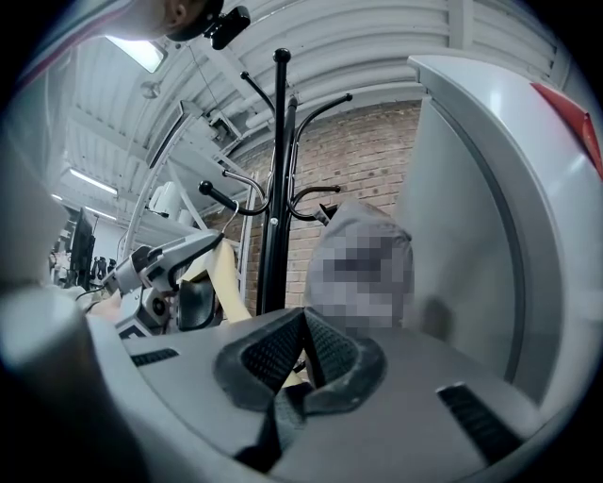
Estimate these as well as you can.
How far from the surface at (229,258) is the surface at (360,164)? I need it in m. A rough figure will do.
Approx. 0.90 meters

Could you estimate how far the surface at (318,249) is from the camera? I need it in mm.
Approx. 167 millimeters

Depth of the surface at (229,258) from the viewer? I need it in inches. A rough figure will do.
Approx. 6 inches

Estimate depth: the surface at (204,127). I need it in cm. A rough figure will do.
Approx. 104 centimeters

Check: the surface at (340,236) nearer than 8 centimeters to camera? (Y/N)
N

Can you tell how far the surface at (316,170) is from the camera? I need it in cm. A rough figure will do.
Approx. 91 centimeters

